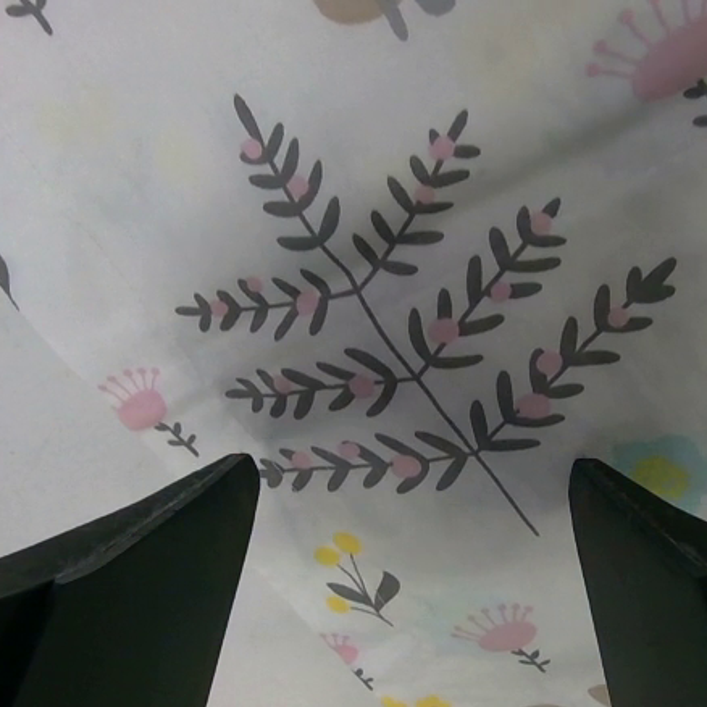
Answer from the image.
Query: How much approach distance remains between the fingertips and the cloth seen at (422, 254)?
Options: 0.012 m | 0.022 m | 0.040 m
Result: 0.022 m
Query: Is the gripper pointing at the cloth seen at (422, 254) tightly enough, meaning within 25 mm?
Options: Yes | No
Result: No
